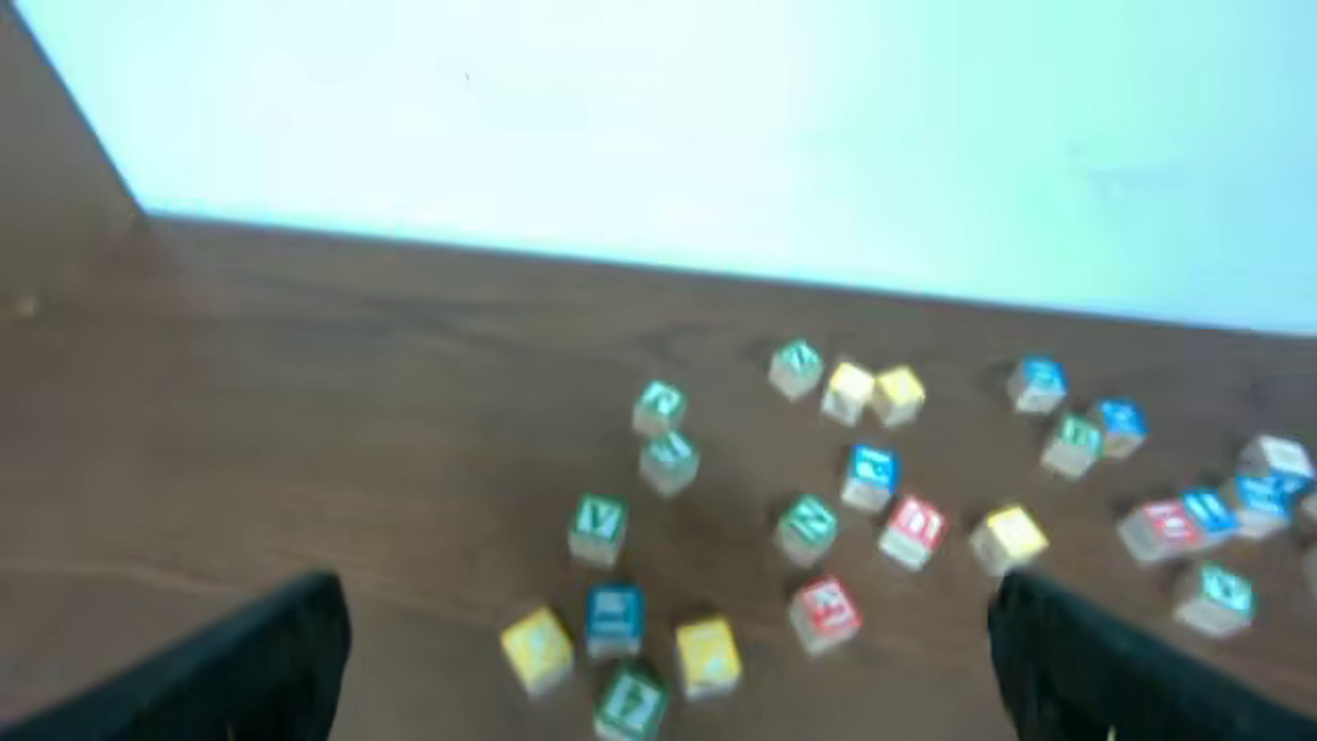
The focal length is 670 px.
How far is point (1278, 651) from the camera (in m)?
0.431
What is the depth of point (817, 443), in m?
0.515
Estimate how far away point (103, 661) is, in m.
0.378
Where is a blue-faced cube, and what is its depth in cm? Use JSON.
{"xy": [1036, 387], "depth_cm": 53.3}
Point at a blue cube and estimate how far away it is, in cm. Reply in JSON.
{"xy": [614, 606], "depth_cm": 39.0}
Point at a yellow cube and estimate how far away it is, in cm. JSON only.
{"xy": [706, 647], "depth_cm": 37.9}
